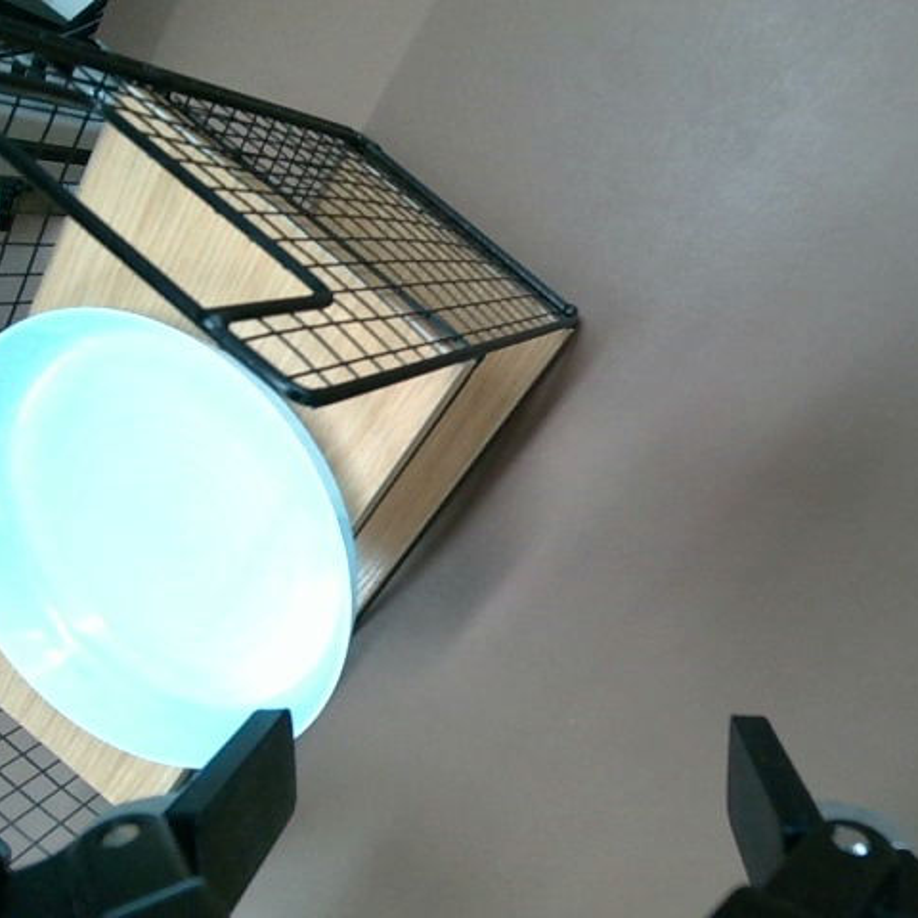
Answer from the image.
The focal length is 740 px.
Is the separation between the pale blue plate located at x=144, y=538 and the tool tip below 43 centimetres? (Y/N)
Y
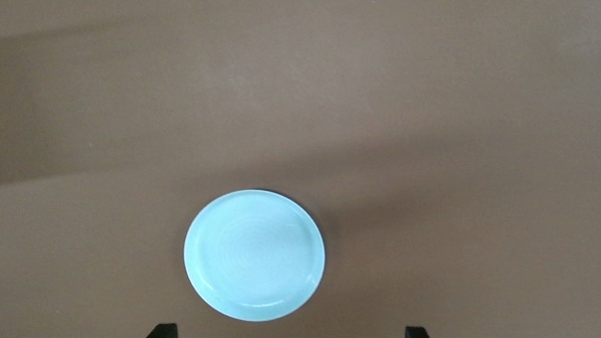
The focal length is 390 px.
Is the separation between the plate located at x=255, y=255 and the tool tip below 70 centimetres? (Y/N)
Y
